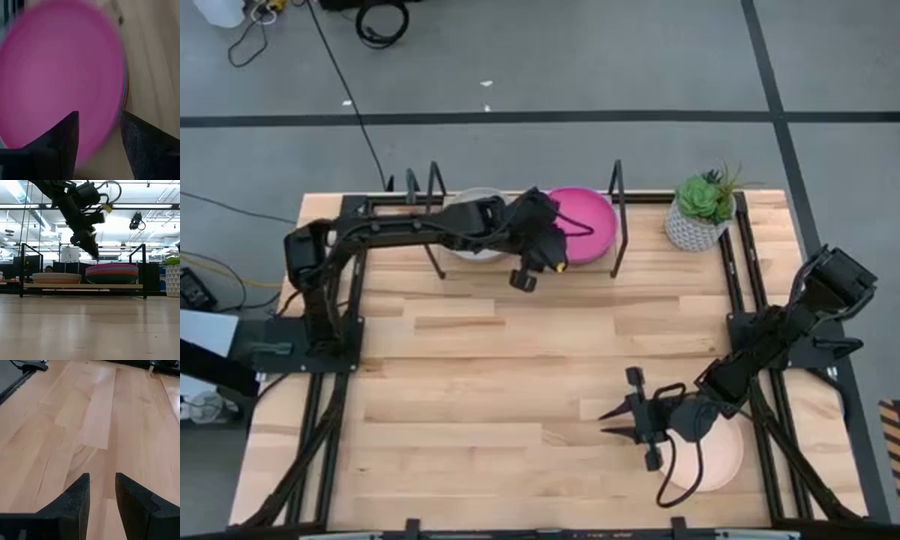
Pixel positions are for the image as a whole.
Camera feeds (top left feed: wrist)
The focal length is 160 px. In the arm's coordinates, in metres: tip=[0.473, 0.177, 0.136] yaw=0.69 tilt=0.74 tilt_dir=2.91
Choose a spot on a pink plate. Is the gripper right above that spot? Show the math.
Pink plate: pixel (57, 77)
Going straight down, the gripper lands at: (140, 123)
Gap right in the picture ≈ -0.078 m
Gap up in the picture ≈ 0.054 m
Picture right, in the arm's axes = (cos(yaw), sin(yaw)) = (cos(0.69), sin(0.69)) = (0.771, 0.637)
Picture up, in the arm's axes = (-sin(yaw), cos(yaw)) = (-0.637, 0.771)
Move = gap right × picture right + gap up × picture up = -0.078 × (0.771, 0.637) + 0.054 × (-0.637, 0.771) = (-0.095, -0.008) m
New position = tip + move = (0.473, 0.177) + (-0.095, -0.008) = (0.378, 0.169) m
Length of the move = √((-0.095)² + (-0.008)²) = 0.095 m
Lined up (within 0.02 m)? 0.095 ≥ 0.02, so no
